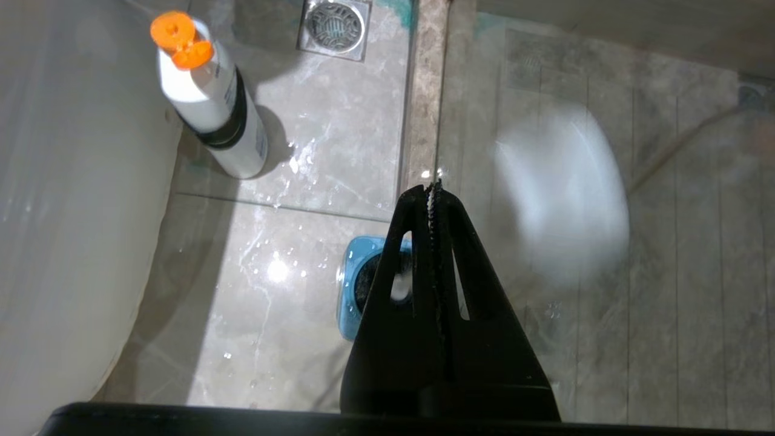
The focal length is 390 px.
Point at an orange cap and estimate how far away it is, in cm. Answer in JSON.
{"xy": [173, 29], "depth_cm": 28.3}
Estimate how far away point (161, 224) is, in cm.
49.3
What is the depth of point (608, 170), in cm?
60.0
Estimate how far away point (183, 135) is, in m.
0.518
